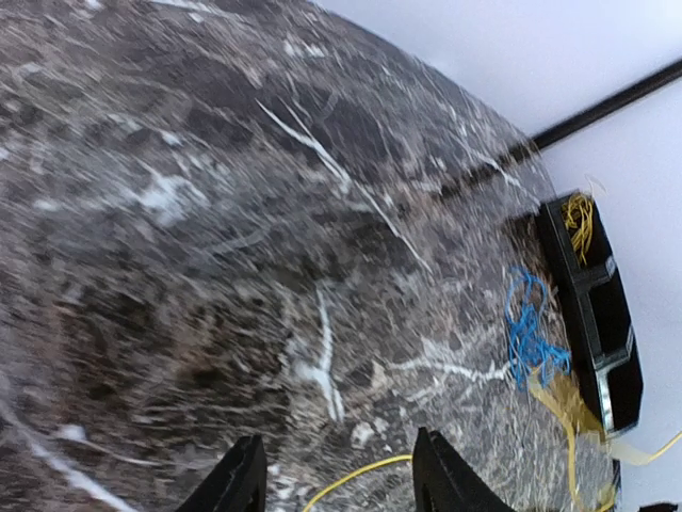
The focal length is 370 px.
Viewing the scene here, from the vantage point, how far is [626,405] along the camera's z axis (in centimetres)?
41.8

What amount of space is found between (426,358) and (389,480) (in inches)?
3.34

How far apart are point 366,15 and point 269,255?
34.3 centimetres

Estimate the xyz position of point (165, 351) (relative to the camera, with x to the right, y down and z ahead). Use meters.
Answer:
(-0.069, 0.039, 0.139)

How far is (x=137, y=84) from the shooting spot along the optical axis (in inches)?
6.51

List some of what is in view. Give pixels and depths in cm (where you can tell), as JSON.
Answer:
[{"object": "tray", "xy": [613, 320], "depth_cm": 48.9}, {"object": "yellow strand", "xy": [357, 473]}]

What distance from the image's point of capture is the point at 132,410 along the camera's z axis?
12.2 centimetres

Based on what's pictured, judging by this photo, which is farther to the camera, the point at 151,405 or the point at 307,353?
the point at 307,353

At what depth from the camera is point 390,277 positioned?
0.776 feet

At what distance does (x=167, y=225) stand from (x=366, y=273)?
0.394 feet

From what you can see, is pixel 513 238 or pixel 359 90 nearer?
pixel 359 90

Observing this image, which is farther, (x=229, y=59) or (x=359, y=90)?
(x=359, y=90)

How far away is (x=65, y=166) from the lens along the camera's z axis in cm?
13.1

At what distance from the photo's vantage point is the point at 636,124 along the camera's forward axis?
0.538 m

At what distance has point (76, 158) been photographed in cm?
13.6

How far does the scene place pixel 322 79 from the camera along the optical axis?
0.265m

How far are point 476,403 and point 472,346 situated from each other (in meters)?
0.047

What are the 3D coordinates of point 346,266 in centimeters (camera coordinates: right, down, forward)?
(0.9, 0.5, 21.7)
